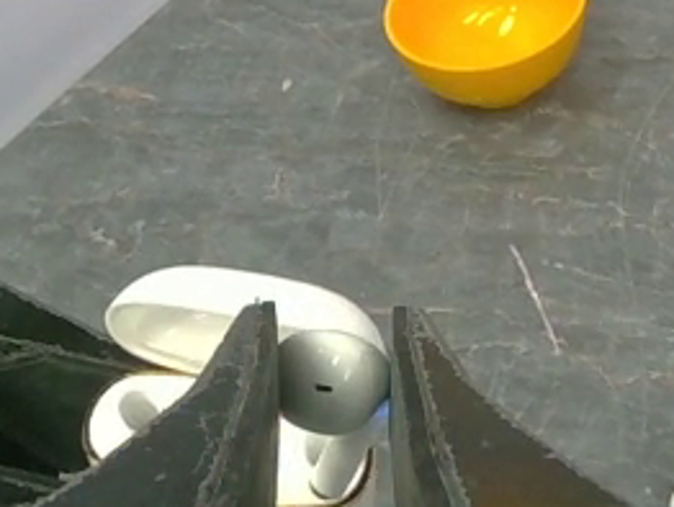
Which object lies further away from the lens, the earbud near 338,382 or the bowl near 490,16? The bowl
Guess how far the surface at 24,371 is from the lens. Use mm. 206 millimetres
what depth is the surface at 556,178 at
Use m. 0.528 metres
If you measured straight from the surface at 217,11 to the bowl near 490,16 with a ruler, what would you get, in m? 0.217 metres
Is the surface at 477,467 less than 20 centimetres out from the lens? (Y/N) Y
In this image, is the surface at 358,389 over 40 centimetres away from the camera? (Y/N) N
